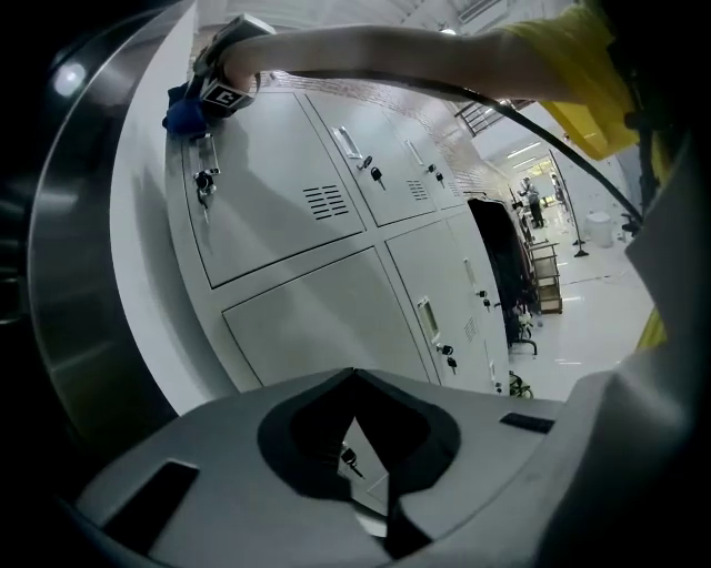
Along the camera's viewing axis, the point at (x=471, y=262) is 52 centimetres out.
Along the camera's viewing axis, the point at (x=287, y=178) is 24 centimetres out.
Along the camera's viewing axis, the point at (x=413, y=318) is 33 centimetres out.
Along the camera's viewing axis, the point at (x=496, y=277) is 114 centimetres out.
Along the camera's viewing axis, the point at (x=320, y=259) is 25 centimetres out.
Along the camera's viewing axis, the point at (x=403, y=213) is 37 centimetres out.
